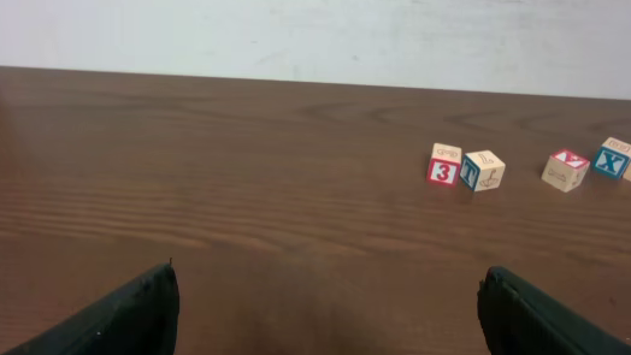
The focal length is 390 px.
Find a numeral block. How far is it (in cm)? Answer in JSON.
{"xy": [614, 153], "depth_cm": 42.2}
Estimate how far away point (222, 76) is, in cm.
61.6
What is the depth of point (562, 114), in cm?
55.8
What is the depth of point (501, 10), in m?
0.55
